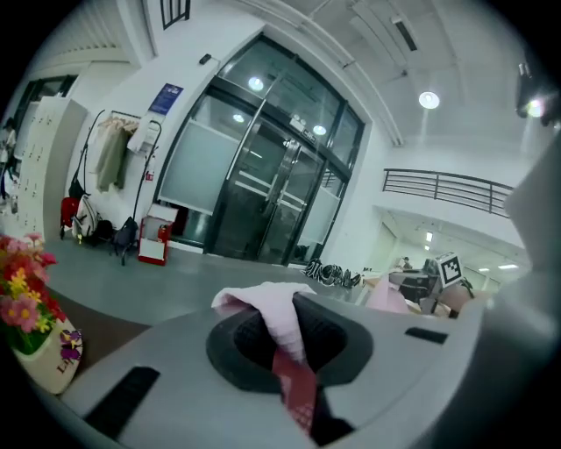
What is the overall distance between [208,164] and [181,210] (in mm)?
815

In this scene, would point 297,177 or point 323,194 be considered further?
point 323,194

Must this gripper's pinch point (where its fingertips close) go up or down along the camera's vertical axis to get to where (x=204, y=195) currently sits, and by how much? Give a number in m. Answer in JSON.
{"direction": "up", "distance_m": 0.507}

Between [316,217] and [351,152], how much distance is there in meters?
2.09

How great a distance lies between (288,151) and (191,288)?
2.50m

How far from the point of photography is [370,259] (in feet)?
14.73

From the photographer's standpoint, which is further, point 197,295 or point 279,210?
point 279,210

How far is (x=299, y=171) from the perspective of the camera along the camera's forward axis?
240.5 centimetres

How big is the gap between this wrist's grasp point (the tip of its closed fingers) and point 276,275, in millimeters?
2322

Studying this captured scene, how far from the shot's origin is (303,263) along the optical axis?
3097 mm

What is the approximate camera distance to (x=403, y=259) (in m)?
4.60

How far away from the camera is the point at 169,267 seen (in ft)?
4.16

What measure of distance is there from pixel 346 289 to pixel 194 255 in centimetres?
311.1

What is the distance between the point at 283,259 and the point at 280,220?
866 millimetres

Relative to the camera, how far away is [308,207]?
2675mm

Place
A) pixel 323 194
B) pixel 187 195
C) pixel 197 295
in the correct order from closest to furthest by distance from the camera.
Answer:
pixel 197 295 → pixel 187 195 → pixel 323 194

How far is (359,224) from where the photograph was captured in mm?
3325

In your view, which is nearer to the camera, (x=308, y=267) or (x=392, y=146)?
(x=308, y=267)

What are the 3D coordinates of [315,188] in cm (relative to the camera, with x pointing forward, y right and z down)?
(264.6, 66.5, -76.4)

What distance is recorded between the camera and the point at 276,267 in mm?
2588

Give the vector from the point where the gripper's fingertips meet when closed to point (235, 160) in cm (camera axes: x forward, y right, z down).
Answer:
(168.5, -71.6, -103.6)

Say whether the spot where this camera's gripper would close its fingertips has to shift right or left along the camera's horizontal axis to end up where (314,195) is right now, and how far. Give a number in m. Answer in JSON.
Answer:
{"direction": "right", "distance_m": 0.639}

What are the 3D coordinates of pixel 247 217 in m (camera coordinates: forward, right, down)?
(2.187, -0.594, -0.134)

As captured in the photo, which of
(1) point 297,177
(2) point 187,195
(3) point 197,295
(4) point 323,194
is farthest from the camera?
(4) point 323,194

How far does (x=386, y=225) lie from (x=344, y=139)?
11.995ft

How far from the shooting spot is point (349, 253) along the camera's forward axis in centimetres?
342.0

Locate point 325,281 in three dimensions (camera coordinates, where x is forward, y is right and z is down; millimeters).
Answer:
(2654, 915, 1186)
